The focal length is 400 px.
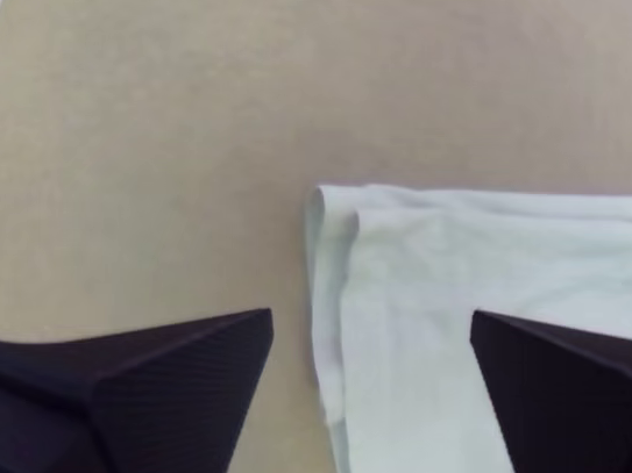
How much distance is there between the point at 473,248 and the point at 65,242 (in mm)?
216

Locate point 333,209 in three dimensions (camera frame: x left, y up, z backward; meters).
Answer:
(-0.008, 0.013, -0.194)

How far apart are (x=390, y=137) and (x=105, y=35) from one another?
0.174 m

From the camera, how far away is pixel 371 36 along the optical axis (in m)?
0.203

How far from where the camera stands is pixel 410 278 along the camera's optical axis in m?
0.198

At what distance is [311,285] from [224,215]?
0.176ft

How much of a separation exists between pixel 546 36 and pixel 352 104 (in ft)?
0.506

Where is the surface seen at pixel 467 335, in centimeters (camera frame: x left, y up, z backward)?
(-7.9, -5.4, -19.9)

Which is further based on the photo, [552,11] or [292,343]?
[552,11]

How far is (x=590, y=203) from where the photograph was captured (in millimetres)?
212

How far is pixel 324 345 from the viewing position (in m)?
0.192

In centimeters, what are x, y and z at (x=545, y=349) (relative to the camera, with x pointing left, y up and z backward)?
(-4.7, -2.4, -7.1)

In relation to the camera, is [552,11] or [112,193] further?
[552,11]

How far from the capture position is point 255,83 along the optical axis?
7.66 inches

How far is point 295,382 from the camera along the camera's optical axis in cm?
18.9

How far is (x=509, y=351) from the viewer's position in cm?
8.7

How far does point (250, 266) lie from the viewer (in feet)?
0.624

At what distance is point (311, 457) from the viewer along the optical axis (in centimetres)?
18.8

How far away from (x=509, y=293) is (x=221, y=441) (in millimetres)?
176

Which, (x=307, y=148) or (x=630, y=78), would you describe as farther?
(x=630, y=78)

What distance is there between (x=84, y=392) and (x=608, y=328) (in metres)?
0.280
